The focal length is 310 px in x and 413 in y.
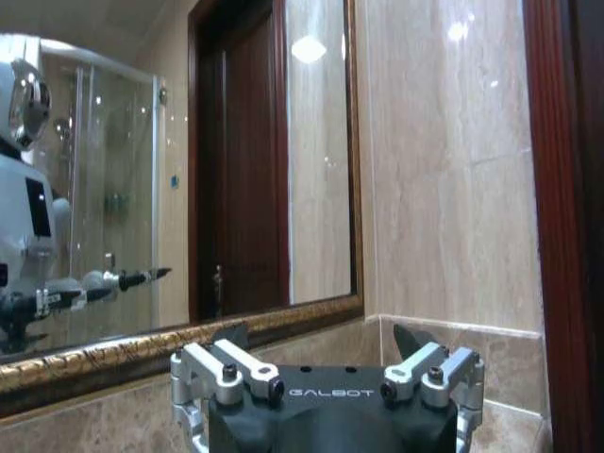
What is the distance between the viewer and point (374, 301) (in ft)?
2.837

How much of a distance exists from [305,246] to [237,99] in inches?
31.55

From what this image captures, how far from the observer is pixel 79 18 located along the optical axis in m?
1.936

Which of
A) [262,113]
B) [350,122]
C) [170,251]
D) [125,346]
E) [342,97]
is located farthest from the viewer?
[170,251]

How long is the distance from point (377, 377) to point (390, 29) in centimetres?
92.8

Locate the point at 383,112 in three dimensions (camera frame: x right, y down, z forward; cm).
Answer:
(23.2, -26.0, 89.7)

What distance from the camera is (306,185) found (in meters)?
1.104

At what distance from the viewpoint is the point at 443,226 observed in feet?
2.498

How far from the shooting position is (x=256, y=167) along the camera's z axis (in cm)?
144.3

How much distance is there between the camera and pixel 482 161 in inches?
27.78

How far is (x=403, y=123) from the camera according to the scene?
852mm

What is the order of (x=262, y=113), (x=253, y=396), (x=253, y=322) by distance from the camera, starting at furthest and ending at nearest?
(x=262, y=113) > (x=253, y=322) > (x=253, y=396)

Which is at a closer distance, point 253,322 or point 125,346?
point 125,346

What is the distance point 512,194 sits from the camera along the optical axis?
66.1cm

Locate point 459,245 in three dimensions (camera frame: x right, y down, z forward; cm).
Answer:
(37.1, 2.6, 73.3)

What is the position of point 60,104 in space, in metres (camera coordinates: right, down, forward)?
(-1.369, -0.535, 1.717)

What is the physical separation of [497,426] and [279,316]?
445 millimetres

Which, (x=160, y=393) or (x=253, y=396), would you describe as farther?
(x=160, y=393)

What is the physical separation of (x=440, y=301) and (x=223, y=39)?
1.502 m

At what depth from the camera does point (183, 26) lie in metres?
1.769

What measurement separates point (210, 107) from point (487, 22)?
1.346 meters

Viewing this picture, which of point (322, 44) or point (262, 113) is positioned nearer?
point (322, 44)

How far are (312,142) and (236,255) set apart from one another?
67.0 cm
